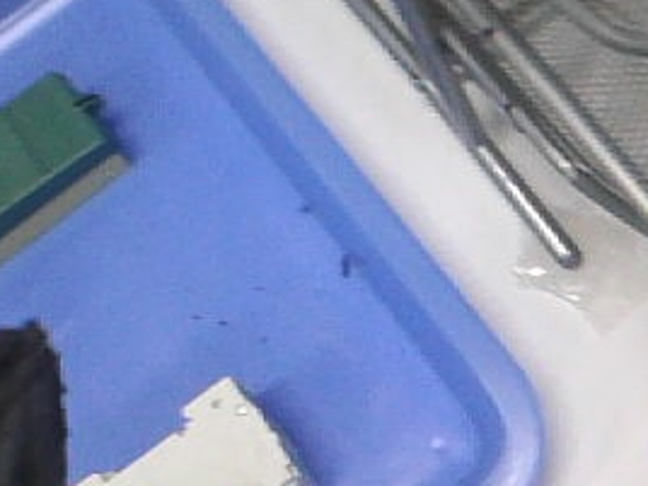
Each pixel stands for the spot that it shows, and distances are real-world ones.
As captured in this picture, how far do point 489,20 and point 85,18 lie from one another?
24.2 centimetres

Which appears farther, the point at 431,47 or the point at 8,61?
the point at 8,61

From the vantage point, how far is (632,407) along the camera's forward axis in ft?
1.397

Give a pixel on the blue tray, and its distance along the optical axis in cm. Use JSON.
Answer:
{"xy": [388, 301], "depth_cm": 44.9}

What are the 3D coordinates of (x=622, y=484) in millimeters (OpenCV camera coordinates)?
(103, 83, 418)

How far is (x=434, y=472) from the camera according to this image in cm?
43.0

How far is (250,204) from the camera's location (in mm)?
479

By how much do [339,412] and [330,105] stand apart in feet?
0.417

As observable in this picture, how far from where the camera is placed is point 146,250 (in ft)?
1.581

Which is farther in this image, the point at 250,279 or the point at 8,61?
the point at 8,61

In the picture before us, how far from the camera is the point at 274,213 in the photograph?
0.475 meters

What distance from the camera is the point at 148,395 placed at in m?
0.463

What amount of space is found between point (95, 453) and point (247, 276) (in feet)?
0.283

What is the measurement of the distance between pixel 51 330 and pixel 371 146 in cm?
14.6

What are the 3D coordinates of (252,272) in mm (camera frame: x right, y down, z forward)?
(-28, 11, 469)

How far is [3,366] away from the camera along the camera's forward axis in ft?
0.342

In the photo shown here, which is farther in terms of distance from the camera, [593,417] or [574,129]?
[593,417]

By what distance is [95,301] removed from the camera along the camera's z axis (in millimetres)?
480
